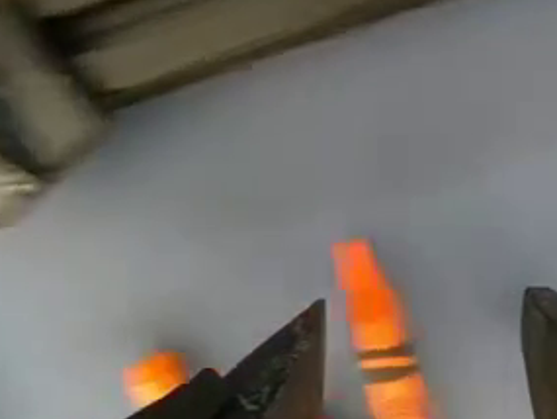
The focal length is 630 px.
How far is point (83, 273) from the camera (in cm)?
12.1
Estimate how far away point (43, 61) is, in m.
0.09
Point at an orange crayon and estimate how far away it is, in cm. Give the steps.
Position in the image: (395, 390)
Opposite edges: (372, 409), (427, 391)
Apparent size = sqrt((427 - 372)^2 + (409 - 391)^2) = 58 px
Real size ≈ 1.1 cm
Distance = focal length * real size / apparent size = 630 * 1.1 / 58 = 11.9 cm
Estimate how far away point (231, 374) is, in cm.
7.5
